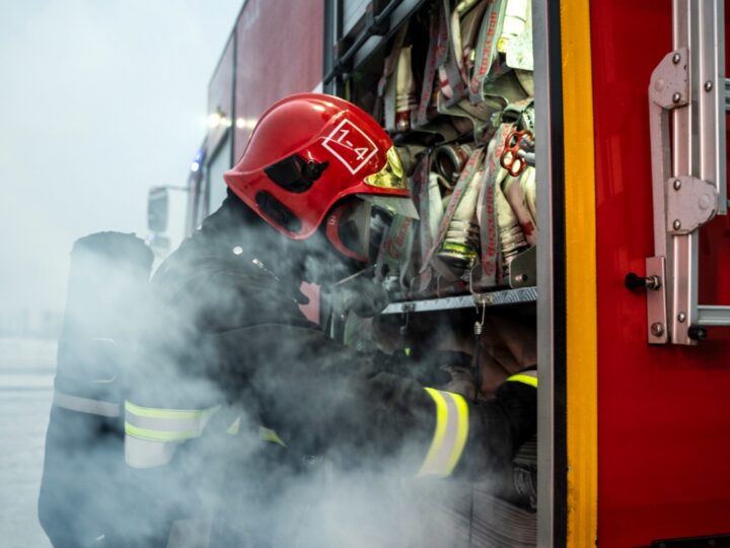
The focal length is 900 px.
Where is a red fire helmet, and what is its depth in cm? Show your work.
Pixel: (316, 164)
Edges: (225, 173), (399, 158)
Size in the image = √((399 - 225)² + (173 - 158)²) = 175 px
Actual size ≈ 31.5 cm
Depth = focal length × actual size / size in the image = 900 × 31.5 / 175 = 162.0 cm
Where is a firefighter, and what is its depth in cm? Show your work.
Pixel: (280, 355)
Edges: (231, 541), (332, 96)
Size in the image = √((332 - 231)² + (541 - 96)²) = 456 px
Actual size ≈ 71.4 cm
Depth = focal length × actual size / size in the image = 900 × 71.4 / 456 = 140.9 cm
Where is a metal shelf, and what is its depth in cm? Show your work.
Pixel: (467, 301)
Edges: (382, 312), (536, 293)
Size in the image = √((536 - 382)² + (312 - 293)²) = 155 px
Actual size ≈ 27.9 cm
Depth = focal length × actual size / size in the image = 900 × 27.9 / 155 = 162.0 cm
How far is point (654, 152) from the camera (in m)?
1.209
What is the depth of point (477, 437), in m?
1.329
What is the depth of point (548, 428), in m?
1.195
